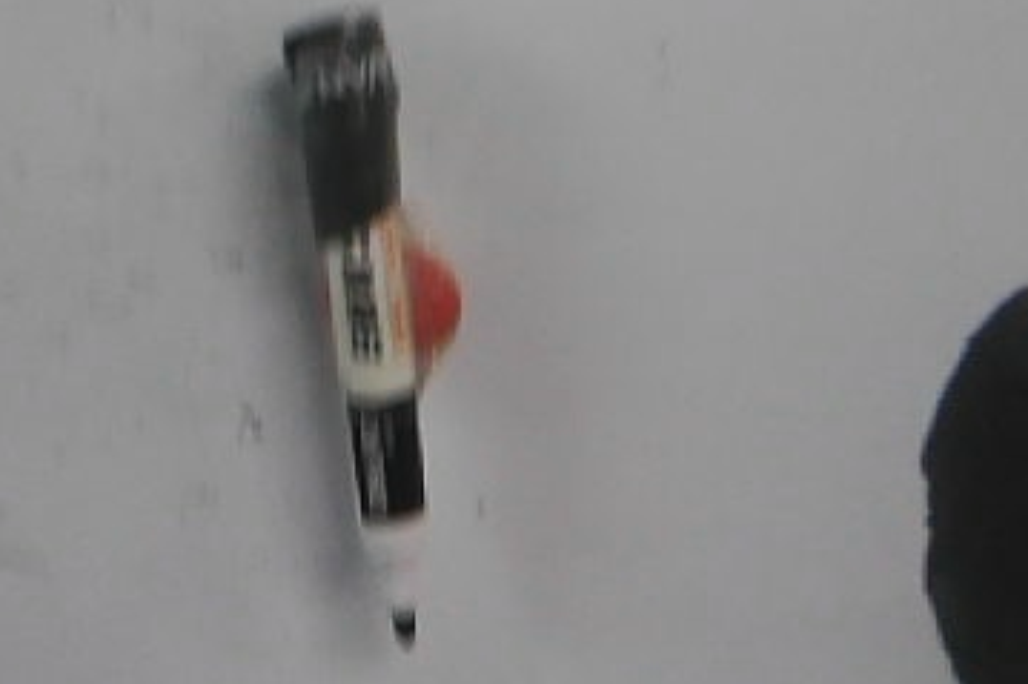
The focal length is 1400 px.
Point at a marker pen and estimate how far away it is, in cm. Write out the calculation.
Location: (339, 70)
Endpoints: (331, 18), (417, 543)
Span in the image = sqrt((417 - 331)^2 + (543 - 18)^2) = 532 px
Actual span: about 11.1 cm
Depth = focal length * actual span / span in the image = 1400 * 11.1 / 532 = 29.2 cm
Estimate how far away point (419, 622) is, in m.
0.317
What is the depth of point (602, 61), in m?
0.304
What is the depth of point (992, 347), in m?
0.095
